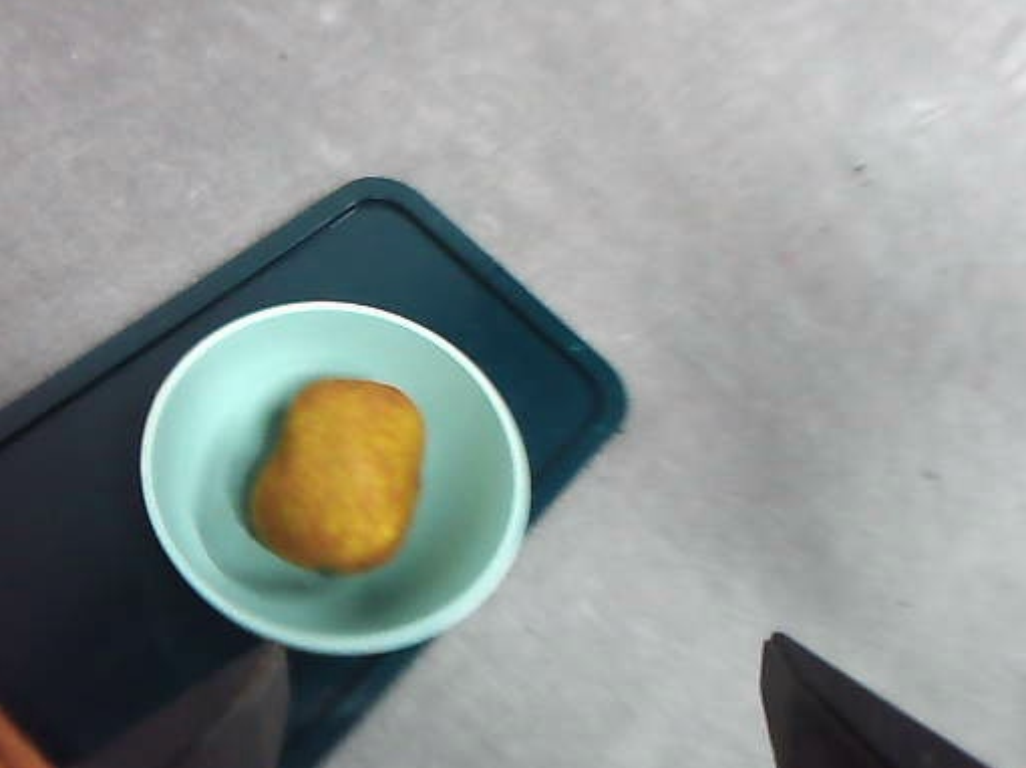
Q1. Let's figure out how wide the brown-golden fruit is. Roughly is fine.
A1. 52 mm.

